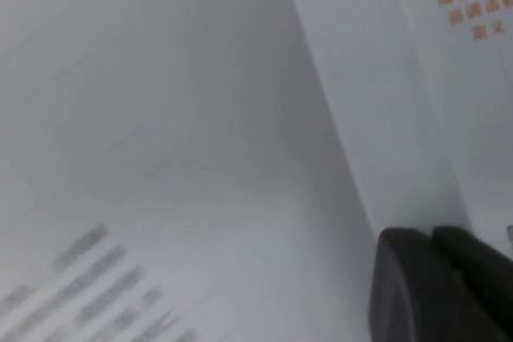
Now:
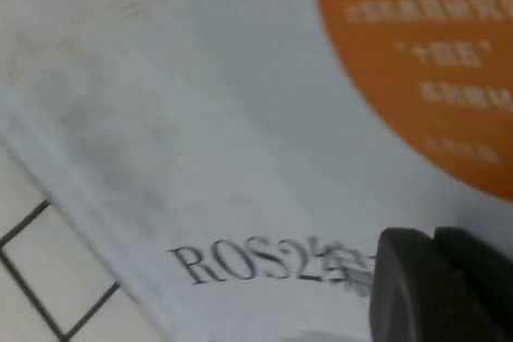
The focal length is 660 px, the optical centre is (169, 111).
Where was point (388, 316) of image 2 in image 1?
on the gripper
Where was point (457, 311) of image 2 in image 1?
on the gripper
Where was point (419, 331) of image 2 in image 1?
on the gripper
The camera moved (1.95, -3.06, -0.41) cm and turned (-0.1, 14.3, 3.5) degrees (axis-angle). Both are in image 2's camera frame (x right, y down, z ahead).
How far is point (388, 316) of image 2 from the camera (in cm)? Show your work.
In image 1: it moves with the camera, so can't triangulate
Depth ≈ 10.5 cm
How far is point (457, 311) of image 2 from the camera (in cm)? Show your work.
In image 1: it moves with the camera, so can't triangulate
Depth ≈ 8.4 cm
